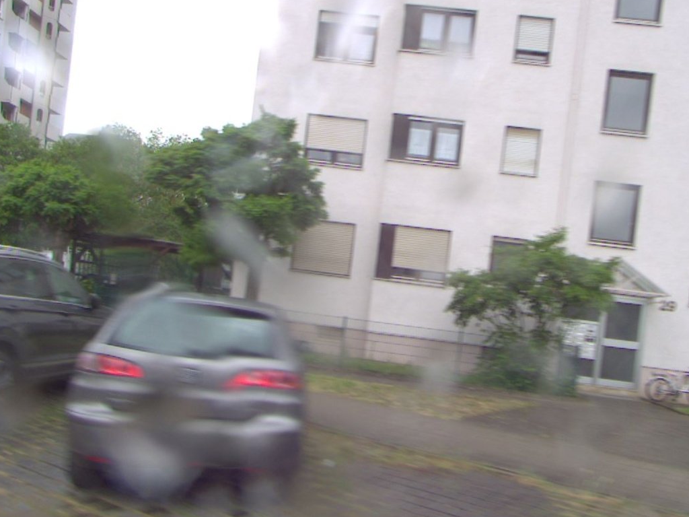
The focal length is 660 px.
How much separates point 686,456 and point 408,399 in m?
4.36

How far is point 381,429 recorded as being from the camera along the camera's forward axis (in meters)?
8.01

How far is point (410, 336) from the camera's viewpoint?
55.7 ft

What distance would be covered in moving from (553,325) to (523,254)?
1.71 m

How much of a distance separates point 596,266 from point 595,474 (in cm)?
813

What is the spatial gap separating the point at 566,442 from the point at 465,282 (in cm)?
719

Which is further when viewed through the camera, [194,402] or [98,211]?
[98,211]

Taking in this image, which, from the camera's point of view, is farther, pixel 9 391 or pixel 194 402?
pixel 9 391

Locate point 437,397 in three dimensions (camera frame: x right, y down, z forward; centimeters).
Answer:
(165, 236, 1150)

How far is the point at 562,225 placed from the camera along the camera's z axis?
16.7 m

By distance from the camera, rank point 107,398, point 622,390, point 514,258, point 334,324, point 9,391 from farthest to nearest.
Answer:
point 334,324
point 622,390
point 514,258
point 9,391
point 107,398

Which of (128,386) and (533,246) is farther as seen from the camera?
(533,246)

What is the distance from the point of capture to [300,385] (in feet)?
15.6

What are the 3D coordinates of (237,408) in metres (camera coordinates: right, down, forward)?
(-0.71, 0.97, 4.46)

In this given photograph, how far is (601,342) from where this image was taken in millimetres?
16329

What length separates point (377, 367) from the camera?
47.6ft

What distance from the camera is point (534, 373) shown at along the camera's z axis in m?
14.2

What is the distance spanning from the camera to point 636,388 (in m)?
16.1

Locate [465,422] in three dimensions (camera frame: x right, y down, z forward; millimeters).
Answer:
(1711, 2203, 9057)

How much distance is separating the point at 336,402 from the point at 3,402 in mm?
4542

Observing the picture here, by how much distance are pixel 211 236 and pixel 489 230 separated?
7024mm

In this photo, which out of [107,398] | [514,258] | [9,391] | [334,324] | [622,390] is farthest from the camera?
[334,324]

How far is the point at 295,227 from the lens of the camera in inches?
693
